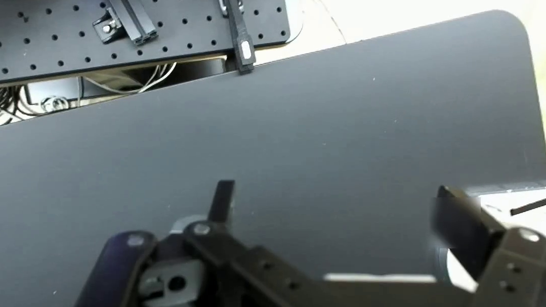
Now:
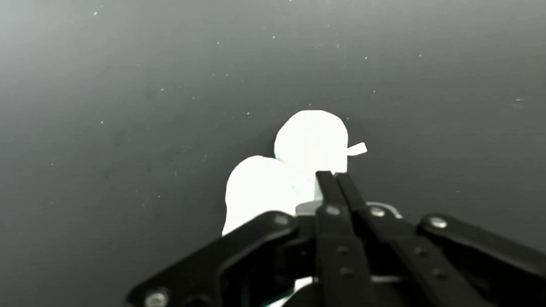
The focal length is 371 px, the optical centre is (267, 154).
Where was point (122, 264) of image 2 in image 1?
out of view
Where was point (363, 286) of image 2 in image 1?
on the gripper
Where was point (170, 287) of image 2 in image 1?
on the gripper
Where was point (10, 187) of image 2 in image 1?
out of view
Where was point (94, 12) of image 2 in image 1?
[54, 292]
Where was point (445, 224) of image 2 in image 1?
on the gripper
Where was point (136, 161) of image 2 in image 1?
out of view
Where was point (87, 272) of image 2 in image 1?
out of view
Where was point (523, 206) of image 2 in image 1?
out of view
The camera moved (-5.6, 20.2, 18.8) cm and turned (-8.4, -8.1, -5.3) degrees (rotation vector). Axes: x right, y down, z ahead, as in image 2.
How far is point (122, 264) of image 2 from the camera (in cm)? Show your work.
In image 1: out of view, so can't triangulate
Depth ≈ 38.3 cm
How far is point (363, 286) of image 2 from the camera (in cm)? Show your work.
In image 1: it moves with the camera, so can't triangulate
Depth ≈ 8.4 cm
